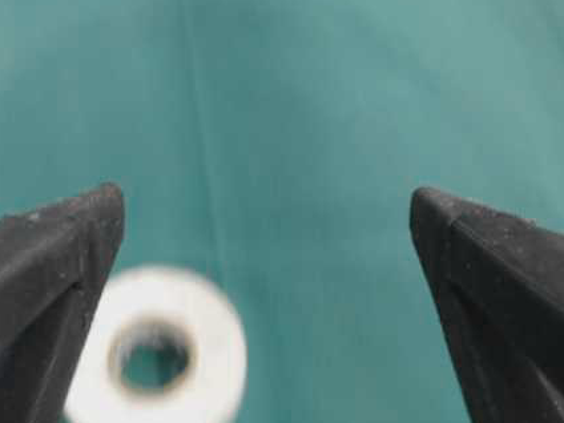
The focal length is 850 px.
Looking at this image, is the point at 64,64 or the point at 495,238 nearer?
the point at 495,238

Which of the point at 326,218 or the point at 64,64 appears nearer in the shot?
the point at 326,218

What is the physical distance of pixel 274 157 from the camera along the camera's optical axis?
423 millimetres

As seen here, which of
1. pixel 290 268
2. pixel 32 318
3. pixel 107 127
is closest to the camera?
pixel 32 318

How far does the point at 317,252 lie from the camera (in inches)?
15.62

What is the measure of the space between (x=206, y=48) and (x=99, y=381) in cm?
19.8

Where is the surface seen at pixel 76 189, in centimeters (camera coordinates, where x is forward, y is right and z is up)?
(40.6, -9.9, 1.1)

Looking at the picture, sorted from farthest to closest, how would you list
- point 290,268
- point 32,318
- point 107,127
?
1. point 107,127
2. point 290,268
3. point 32,318

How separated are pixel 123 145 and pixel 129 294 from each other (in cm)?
9.2

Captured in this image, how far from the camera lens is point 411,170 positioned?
16.67 inches

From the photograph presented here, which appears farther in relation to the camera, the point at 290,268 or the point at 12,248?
the point at 290,268

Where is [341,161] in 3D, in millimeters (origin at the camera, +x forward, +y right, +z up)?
(424, 30, 25)

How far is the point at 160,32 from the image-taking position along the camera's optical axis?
460 millimetres

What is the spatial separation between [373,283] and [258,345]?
61mm

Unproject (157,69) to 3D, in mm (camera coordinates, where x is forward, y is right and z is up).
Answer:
(447, -66, 76)

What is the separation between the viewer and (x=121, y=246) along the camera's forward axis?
39.1 cm

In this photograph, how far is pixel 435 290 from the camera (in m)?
0.154

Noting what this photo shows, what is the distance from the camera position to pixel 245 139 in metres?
0.427

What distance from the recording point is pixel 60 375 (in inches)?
5.24

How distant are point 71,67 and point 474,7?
0.754ft

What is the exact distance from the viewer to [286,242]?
39.8 cm

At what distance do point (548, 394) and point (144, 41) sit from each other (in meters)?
0.368

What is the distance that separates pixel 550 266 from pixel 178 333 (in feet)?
0.845
